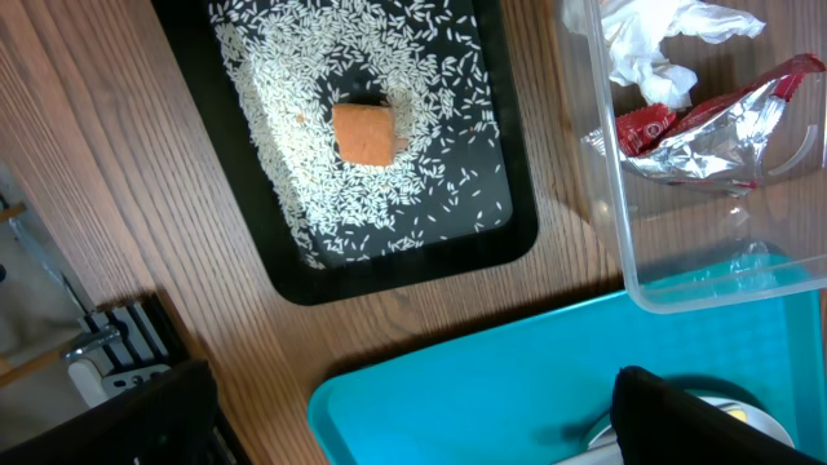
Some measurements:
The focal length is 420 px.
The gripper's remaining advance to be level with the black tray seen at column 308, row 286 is 195 millimetres.
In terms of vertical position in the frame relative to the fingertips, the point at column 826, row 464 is further down.
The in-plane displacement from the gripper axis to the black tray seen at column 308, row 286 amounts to 80 millimetres left and 102 millimetres down.
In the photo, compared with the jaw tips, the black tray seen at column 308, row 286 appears higher.
